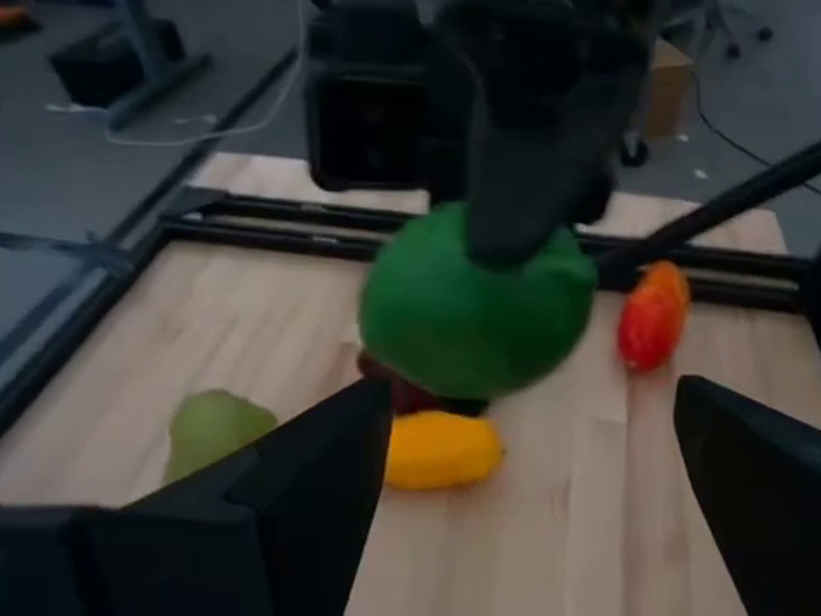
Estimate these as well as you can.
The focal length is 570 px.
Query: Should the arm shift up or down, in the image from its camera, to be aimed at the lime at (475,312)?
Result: up
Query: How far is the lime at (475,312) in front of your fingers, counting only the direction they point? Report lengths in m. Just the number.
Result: 0.024
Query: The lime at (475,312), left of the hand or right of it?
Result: left
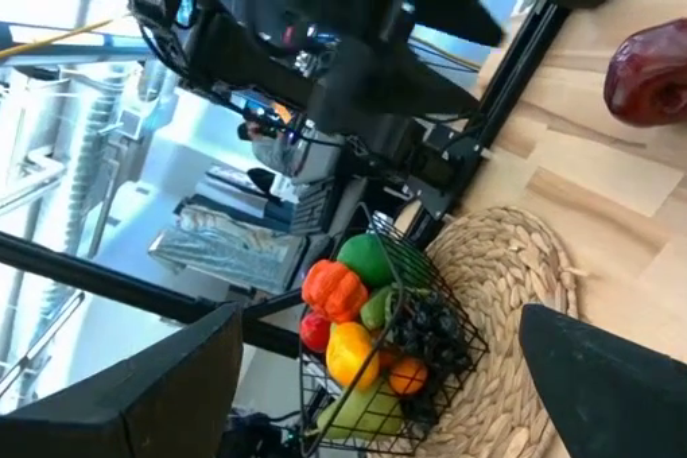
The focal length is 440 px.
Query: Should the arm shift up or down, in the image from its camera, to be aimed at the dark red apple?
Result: up
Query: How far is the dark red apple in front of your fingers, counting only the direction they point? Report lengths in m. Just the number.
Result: 0.232
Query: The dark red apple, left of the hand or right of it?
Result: right
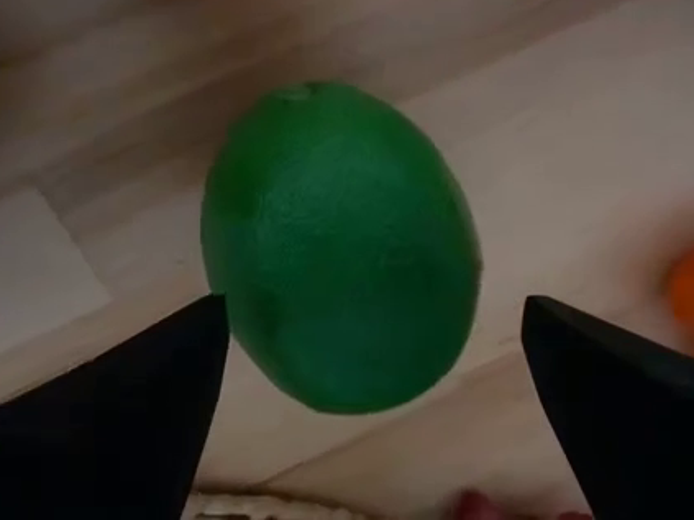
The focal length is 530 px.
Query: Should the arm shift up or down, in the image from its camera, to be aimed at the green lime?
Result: up
